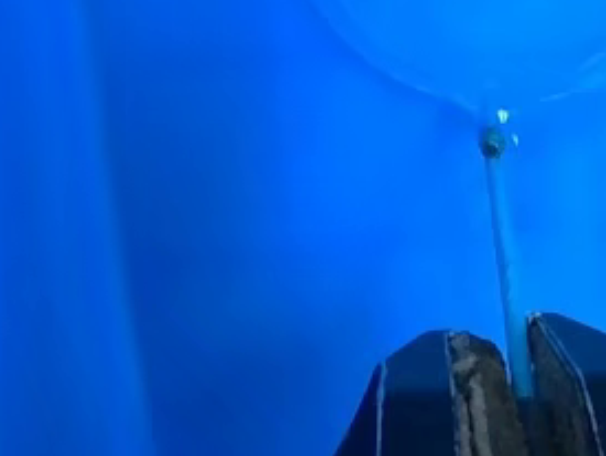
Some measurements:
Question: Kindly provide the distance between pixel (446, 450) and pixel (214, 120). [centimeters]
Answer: 8.5 cm

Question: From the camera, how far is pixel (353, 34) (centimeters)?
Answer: 14.1 cm

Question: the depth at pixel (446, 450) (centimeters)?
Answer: 6.5 cm

